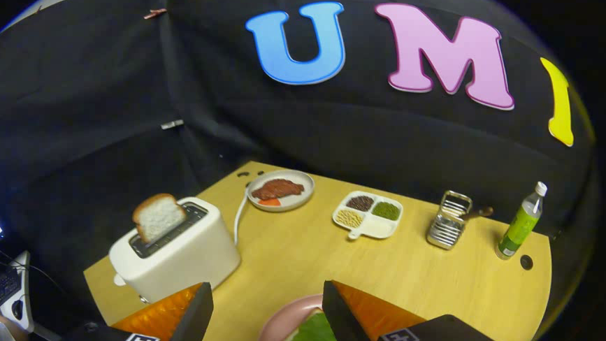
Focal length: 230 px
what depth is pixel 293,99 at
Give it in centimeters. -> 70.8 cm or so.
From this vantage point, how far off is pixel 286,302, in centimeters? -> Maybe 34.4 cm.
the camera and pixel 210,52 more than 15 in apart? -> yes
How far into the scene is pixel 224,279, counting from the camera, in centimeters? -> Looks like 38.4 cm.
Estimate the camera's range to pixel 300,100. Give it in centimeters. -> 69.6 cm or so.
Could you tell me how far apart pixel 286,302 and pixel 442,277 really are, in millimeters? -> Close to 316 mm.
